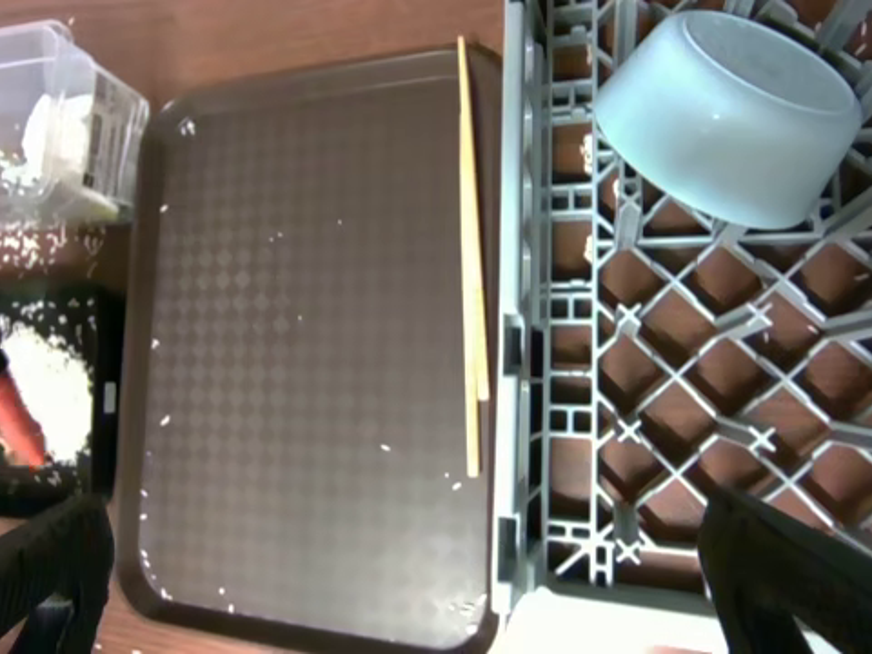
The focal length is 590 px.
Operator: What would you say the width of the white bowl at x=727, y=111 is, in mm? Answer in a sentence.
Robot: The breadth of the white bowl at x=727, y=111 is about 102 mm.
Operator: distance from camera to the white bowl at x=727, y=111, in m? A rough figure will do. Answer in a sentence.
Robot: The range from the camera to the white bowl at x=727, y=111 is 0.24 m.
